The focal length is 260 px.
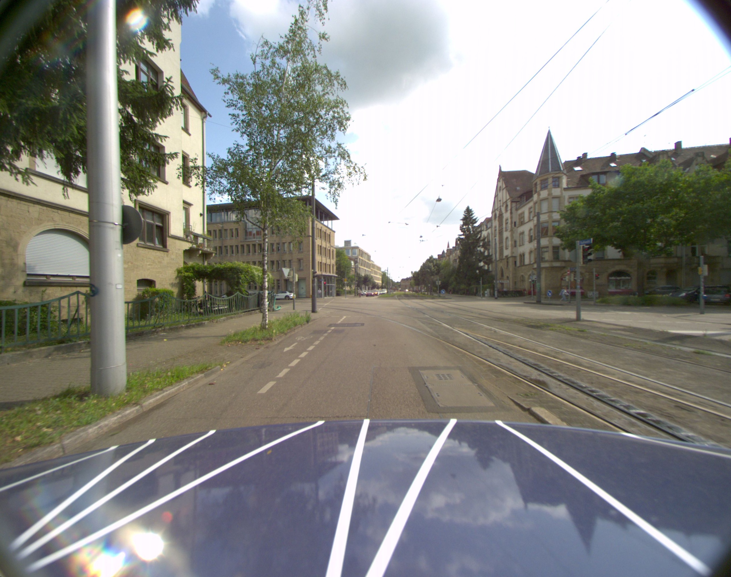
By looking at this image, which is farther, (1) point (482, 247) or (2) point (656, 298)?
(1) point (482, 247)

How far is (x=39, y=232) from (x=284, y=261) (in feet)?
130

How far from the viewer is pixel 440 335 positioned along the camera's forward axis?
10.1 m

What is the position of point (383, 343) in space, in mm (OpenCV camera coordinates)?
(577, 1821, 8988)

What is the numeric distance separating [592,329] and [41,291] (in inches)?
807

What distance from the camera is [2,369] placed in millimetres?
4911

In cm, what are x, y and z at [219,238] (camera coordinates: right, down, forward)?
(-2888, -1043, 5025)

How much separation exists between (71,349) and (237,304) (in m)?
9.00

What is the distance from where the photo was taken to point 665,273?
34.5 meters

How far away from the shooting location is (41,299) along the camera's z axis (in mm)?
8557

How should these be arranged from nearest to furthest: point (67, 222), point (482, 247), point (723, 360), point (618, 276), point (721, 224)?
point (723, 360) < point (67, 222) < point (721, 224) < point (618, 276) < point (482, 247)

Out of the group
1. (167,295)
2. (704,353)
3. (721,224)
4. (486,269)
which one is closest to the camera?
(704,353)

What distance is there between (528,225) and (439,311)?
3165 cm

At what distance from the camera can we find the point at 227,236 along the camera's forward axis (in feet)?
165

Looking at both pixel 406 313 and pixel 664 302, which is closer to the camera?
pixel 406 313

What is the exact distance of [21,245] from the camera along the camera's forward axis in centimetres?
808

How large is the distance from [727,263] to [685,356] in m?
47.0

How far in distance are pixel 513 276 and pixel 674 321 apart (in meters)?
33.9

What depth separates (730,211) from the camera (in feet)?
61.6

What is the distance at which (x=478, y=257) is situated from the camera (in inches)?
2244

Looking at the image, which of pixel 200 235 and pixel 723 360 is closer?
pixel 723 360

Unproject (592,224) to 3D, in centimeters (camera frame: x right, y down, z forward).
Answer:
(2167, -641, 2460)

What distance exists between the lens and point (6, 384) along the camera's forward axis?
15.0 feet
